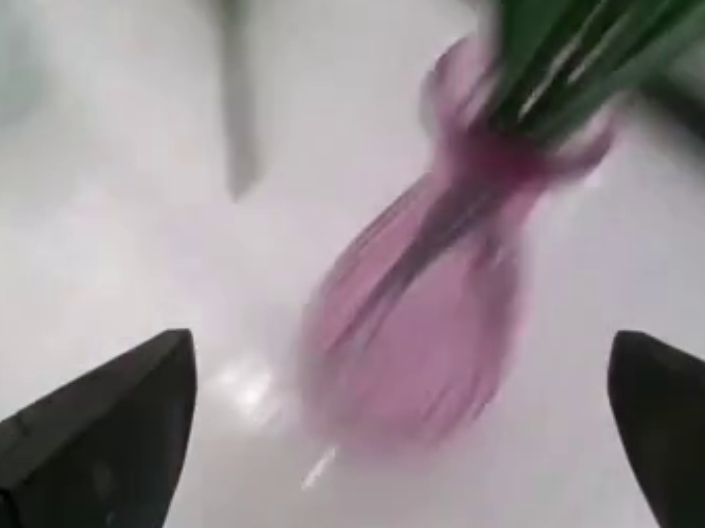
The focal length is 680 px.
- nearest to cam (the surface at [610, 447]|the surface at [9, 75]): surface at [610, 447]
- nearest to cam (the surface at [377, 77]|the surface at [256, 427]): surface at [256, 427]
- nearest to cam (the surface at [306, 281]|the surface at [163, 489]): surface at [163, 489]
